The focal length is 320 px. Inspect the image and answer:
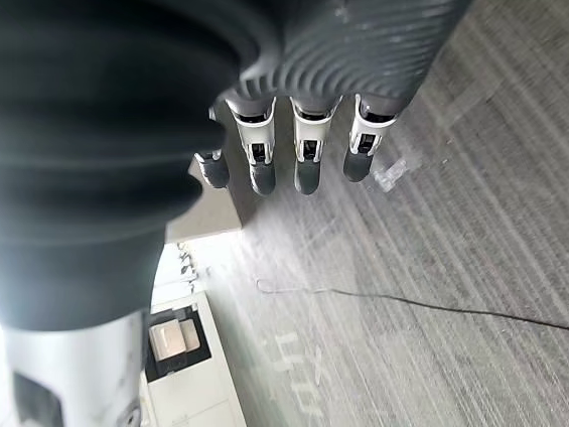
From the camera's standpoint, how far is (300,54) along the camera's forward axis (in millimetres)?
73

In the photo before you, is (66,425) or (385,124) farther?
(385,124)

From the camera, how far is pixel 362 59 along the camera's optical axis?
0.079 metres

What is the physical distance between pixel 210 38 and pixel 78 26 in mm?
20

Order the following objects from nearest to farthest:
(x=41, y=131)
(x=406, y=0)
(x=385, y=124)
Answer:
(x=41, y=131), (x=406, y=0), (x=385, y=124)

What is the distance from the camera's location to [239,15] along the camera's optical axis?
54 millimetres

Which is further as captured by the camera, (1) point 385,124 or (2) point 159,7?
(1) point 385,124

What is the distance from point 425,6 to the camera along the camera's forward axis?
0.069m

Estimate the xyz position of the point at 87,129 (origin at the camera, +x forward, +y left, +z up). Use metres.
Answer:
(0.047, 0.029, 0.012)

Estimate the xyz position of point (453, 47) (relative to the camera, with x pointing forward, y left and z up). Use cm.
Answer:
(70.7, -36.0, 35.1)

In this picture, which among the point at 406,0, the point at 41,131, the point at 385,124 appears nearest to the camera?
the point at 41,131

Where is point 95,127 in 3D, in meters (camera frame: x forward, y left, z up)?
(0.048, 0.028, 0.013)

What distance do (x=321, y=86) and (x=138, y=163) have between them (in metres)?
0.053

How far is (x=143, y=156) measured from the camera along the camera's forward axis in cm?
5.4

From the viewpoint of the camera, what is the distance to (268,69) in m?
0.075

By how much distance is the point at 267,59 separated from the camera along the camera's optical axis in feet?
0.232

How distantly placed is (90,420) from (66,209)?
0.041 meters

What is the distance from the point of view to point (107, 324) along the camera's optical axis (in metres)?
0.059

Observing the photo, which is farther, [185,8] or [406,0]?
[406,0]

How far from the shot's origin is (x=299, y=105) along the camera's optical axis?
12.7 centimetres
